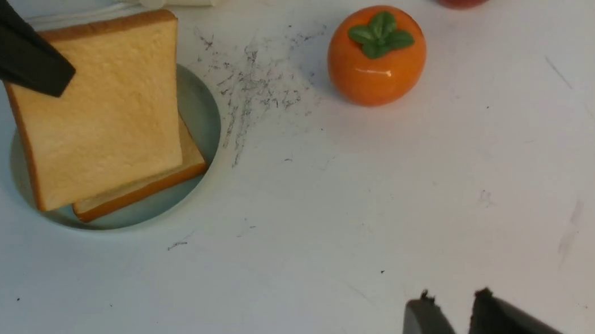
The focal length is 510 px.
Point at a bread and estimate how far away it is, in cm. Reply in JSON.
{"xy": [100, 137], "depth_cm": 36.7}
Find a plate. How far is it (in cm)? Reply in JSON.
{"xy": [196, 102], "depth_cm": 47.9}
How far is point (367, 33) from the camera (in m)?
0.432
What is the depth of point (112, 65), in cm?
33.4
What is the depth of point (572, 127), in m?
0.439
